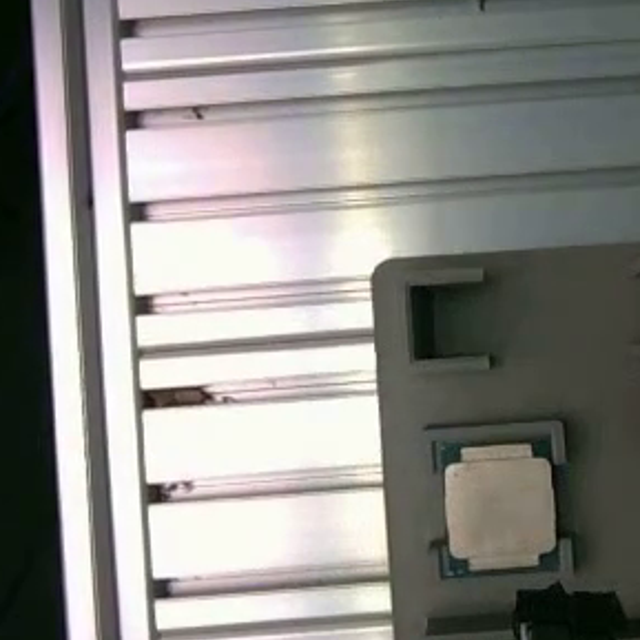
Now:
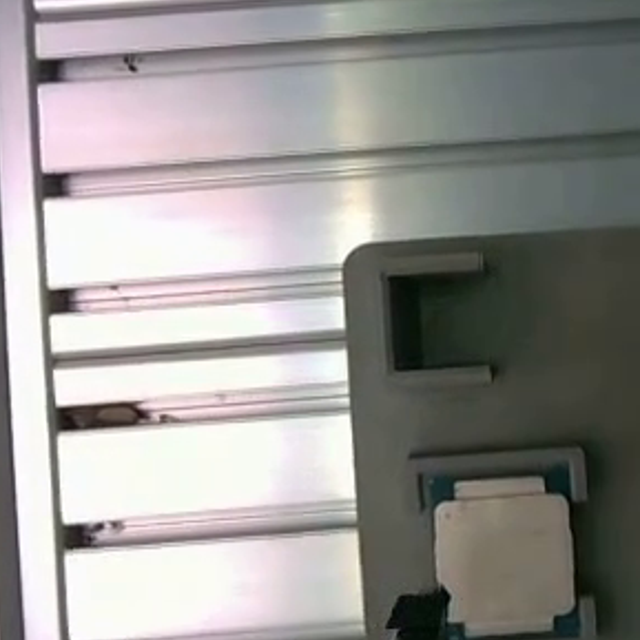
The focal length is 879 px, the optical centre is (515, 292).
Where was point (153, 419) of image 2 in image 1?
[217, 400]
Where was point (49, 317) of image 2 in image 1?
[135, 318]
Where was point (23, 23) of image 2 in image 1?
[113, 82]
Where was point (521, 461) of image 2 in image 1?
[513, 432]
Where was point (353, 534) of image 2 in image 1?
[379, 491]
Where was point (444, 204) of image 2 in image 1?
[452, 227]
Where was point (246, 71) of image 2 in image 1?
[293, 120]
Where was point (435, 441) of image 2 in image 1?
[445, 416]
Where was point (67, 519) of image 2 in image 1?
[149, 479]
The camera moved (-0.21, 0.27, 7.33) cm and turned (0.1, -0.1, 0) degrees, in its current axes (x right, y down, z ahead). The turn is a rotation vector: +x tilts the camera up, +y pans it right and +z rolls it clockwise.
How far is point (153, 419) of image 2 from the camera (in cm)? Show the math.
In image 1: (217, 400)
Lens distortion: small
With the camera's turn undone = (217, 400) rotated by (-0.1, 0.1, 0) degrees = (219, 401)
Parallax in x = 219 - 153 = 66 px
Pixels from centre = 219 - 515 = -296 px
Depth = (focal length * move right - pixels from centre * move ahead) / parallax = (879 * (-0.21) - (-296) * 7.33) / 66 = (-184.59 - (-2169.68)) / 66 = 1985.09 / 66 = 30.1 cm
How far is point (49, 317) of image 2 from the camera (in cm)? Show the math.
In image 1: (135, 318)
Lens distortion: small
With the camera's turn undone = (135, 318) rotated by (-0.1, 0.1, 0) degrees = (137, 320)
Parallax in x = 137 - 49 = 88 px
Pixels from centre = 137 - 515 = -378 px
Depth = (focal length * move right - pixels from centre * move ahead) / parallax = (879 * (-0.21) - (-378) * 7.33) / 88 = (-184.59 - (-2770.74)) / 88 = 2586.15 / 88 = 29.4 cm
